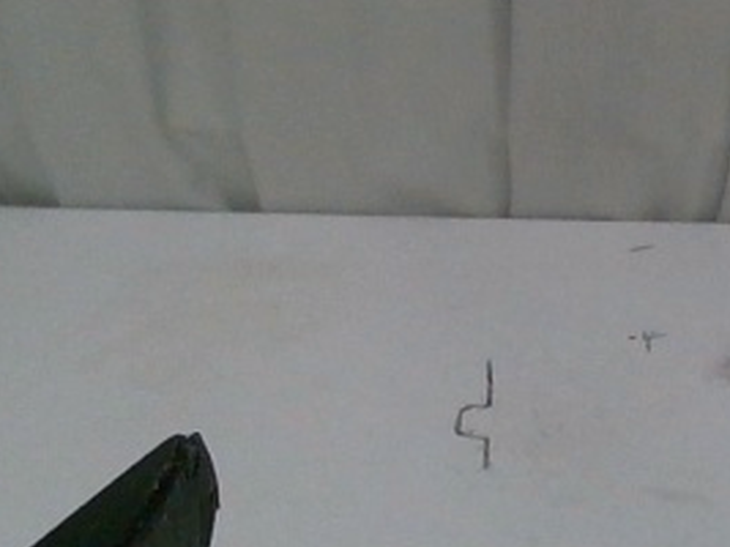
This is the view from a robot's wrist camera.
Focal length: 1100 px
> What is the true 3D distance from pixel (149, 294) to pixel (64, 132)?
10.4 cm
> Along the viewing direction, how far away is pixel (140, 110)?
59.9 cm
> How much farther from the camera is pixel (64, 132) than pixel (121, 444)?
12.1 cm
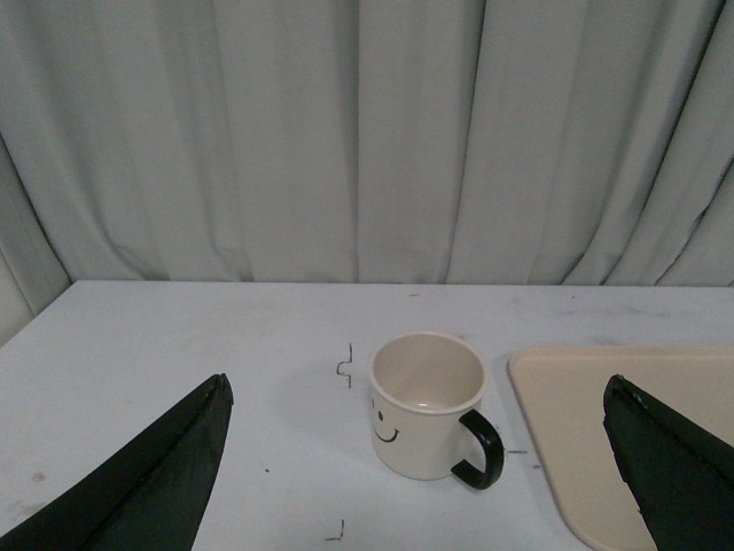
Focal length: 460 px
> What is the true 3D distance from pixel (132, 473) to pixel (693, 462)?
9.0 cm
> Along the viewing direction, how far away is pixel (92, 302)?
59.4 cm
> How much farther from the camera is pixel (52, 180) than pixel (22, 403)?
8.9 cm
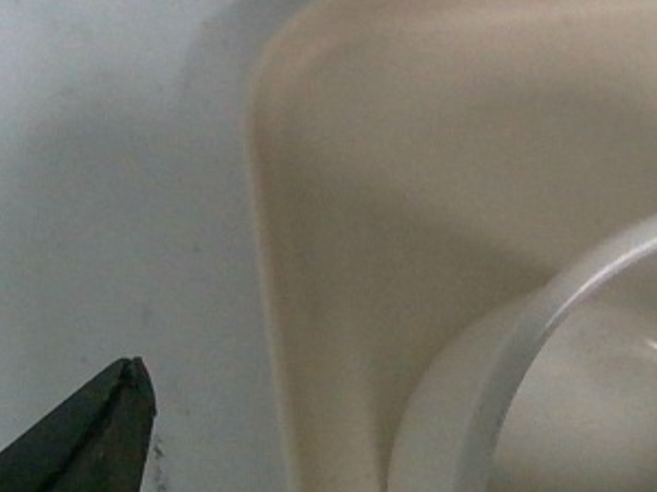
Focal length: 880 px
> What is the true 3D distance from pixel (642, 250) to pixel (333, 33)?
10.9 cm
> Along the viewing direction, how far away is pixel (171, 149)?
20.0 cm
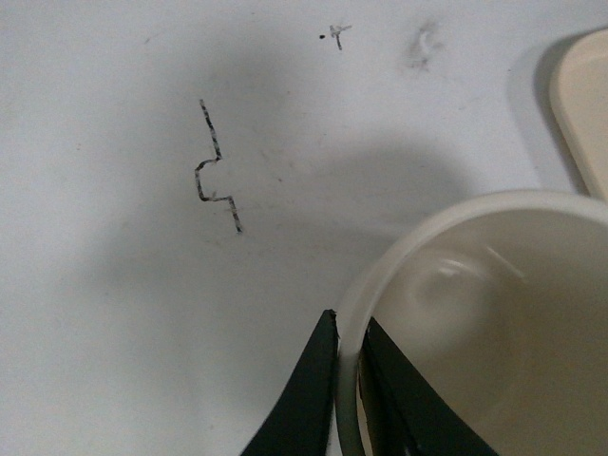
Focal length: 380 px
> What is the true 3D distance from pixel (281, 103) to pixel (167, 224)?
8.1 cm
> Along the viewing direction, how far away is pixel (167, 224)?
17.6 cm
